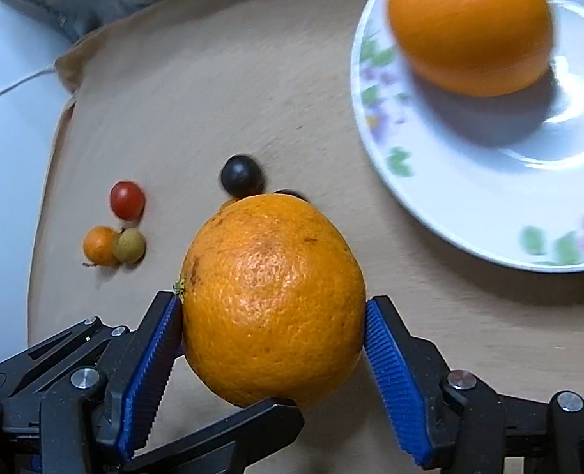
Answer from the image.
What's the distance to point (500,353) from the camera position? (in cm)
15.0 centimeters
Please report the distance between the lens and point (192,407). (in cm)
25.1 centimeters
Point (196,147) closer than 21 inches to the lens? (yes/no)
yes
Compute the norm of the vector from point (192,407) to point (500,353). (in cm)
20.0 centimeters
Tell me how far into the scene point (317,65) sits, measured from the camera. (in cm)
22.4 centimeters
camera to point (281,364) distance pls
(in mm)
102 millimeters
